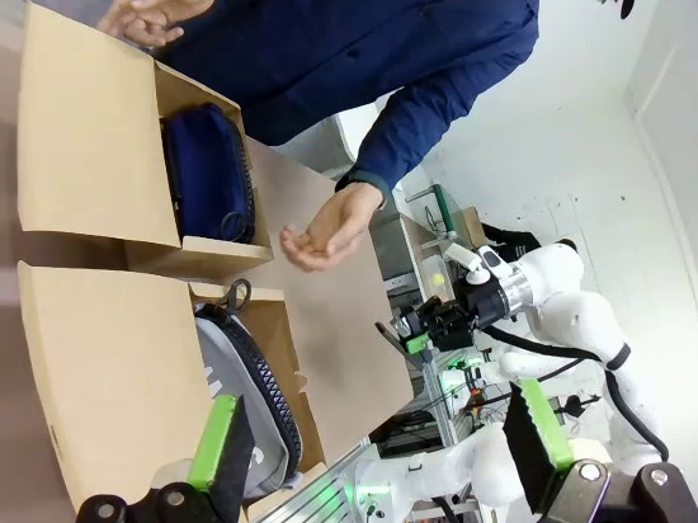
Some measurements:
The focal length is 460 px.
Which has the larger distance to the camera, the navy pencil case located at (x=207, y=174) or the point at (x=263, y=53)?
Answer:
point at (x=263, y=53)
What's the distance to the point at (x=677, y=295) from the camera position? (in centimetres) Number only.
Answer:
276.4
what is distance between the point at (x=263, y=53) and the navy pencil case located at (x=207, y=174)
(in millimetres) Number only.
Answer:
288
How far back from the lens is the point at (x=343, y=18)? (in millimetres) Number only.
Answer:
661
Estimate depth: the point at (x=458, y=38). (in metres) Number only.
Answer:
0.676
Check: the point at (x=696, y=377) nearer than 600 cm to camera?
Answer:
Yes
